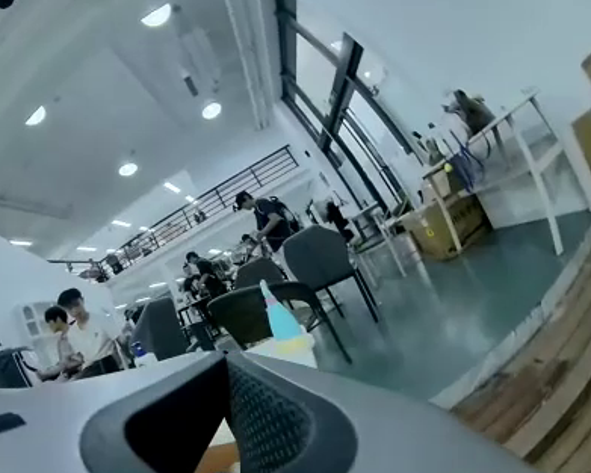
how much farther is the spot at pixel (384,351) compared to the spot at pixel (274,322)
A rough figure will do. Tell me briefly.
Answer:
It's 0.6 m farther away.
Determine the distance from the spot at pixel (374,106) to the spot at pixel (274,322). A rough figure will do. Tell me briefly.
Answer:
~3.5 m
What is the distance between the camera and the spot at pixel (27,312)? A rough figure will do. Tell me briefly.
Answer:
Maybe 1.9 m.
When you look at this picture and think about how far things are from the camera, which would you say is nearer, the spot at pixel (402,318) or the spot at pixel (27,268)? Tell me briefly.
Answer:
Going with the spot at pixel (402,318).
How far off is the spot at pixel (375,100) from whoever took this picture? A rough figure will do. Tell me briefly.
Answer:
I'd estimate 3.1 m.
